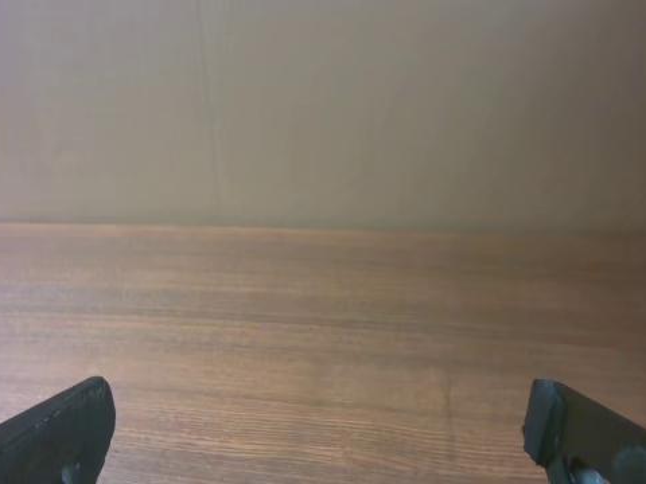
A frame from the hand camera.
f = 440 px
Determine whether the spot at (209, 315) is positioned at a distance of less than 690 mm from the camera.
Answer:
Yes
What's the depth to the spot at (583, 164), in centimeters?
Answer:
57.6 cm
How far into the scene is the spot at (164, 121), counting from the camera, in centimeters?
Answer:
61.1 cm
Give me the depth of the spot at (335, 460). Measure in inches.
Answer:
11.6 in
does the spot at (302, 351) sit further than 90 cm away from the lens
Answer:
No
